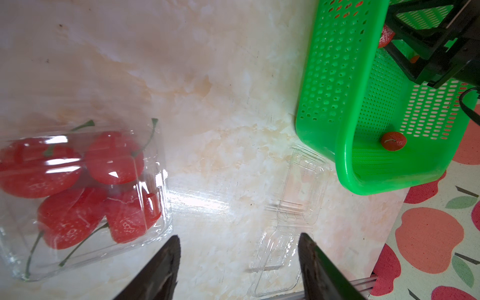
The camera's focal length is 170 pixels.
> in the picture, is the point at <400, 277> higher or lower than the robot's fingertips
Lower
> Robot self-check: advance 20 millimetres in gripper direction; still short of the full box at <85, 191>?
Yes
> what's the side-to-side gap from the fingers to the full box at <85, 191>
Left 11.1 centimetres
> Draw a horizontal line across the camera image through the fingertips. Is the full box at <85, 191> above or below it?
Above
